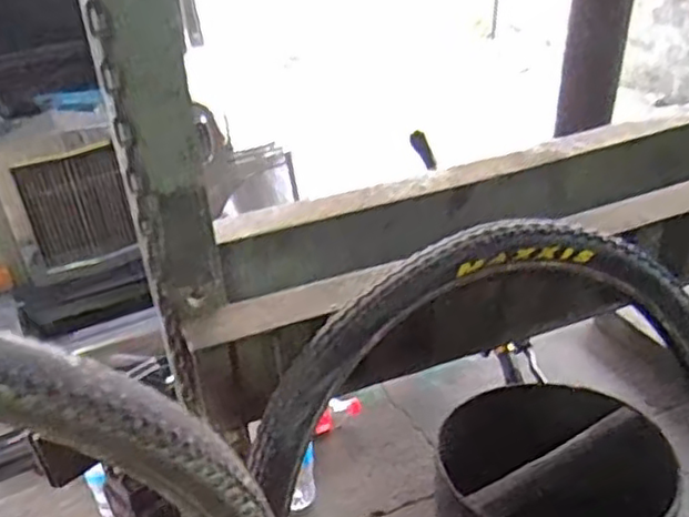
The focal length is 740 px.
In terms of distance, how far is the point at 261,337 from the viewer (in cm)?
81.8

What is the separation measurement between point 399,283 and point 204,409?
264 mm

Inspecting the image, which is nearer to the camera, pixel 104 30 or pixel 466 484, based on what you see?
pixel 104 30

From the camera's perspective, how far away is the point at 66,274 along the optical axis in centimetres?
249.2

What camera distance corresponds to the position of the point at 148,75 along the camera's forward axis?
693mm

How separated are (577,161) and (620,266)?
0.341 meters

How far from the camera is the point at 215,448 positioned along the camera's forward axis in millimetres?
422

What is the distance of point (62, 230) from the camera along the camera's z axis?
2456mm

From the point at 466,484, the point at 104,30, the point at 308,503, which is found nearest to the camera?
the point at 104,30

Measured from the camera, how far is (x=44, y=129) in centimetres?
231.6

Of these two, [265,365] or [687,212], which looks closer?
[265,365]

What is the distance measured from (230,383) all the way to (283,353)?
6.9cm

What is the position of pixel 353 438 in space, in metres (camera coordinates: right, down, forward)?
(0.016, 0.349, 1.397)

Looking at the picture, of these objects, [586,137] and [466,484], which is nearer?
[466,484]

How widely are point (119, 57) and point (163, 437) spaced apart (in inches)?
15.91

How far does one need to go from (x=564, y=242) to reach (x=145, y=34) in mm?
499

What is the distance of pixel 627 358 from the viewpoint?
159.5 cm

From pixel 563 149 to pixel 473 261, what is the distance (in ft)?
1.478

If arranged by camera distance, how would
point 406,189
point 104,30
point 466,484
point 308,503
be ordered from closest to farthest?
point 104,30
point 466,484
point 406,189
point 308,503

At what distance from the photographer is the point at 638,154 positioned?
1.250 m

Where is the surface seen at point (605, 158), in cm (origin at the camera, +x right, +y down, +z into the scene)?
(41.2, -15.4, 122.2)

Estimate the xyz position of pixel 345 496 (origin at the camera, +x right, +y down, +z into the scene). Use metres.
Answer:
(0.001, 0.420, 1.266)

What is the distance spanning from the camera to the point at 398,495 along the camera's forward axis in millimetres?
1262
